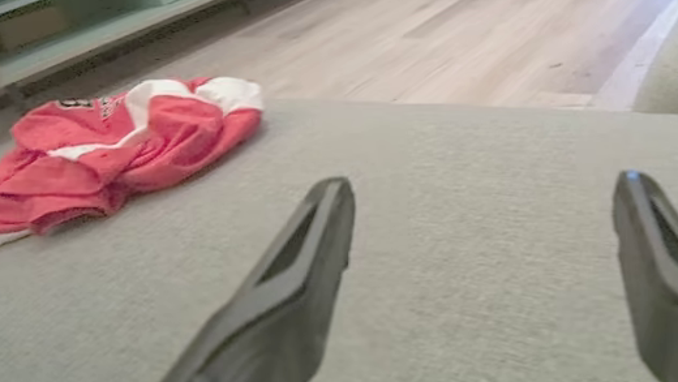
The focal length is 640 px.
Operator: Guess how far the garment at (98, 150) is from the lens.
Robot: The camera is 45.2 cm from the garment at (98, 150).
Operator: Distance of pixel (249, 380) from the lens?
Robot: Depth: 7.8 cm.
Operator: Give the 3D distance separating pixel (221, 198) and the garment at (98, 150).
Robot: Looks like 9.2 cm.
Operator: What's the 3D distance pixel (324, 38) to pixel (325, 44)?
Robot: It's about 8.9 cm.
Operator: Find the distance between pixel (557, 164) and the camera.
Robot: Pixel (557, 164) sits about 34.1 cm away.
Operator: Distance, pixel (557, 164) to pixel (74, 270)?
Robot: Just about 27.7 cm.
